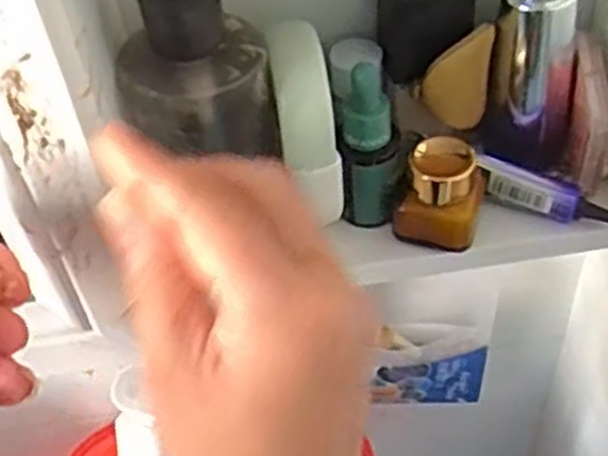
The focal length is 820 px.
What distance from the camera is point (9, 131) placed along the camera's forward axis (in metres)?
0.268

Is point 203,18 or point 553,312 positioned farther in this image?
point 553,312

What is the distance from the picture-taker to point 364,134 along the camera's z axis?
35.5 cm

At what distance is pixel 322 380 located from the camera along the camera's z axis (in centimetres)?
22.8

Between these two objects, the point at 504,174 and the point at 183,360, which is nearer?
the point at 183,360

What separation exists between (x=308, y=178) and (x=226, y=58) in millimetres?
64

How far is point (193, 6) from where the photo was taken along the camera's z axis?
11.96 inches

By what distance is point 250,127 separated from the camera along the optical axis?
1.098ft

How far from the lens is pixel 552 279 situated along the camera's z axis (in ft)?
1.824

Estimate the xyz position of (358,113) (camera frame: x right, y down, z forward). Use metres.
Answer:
(0.023, -0.049, 0.352)

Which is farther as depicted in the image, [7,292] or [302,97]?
[302,97]

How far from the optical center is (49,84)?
25.6 cm

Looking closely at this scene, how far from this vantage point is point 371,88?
1.141 feet

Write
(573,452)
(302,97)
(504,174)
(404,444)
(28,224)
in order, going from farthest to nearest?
(404,444), (573,452), (504,174), (302,97), (28,224)

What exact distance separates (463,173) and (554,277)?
0.230m

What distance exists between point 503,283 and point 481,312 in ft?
0.078

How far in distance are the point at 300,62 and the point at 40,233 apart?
122 mm

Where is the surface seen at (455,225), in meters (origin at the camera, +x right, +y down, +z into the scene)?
(0.069, -0.001, 0.372)

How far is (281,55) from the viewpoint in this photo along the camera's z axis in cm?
33.5

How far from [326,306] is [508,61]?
7.85 inches

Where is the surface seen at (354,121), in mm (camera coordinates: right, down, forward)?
(22, -46, 354)

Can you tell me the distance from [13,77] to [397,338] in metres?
0.327

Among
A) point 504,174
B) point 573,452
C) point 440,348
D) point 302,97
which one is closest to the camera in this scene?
point 302,97
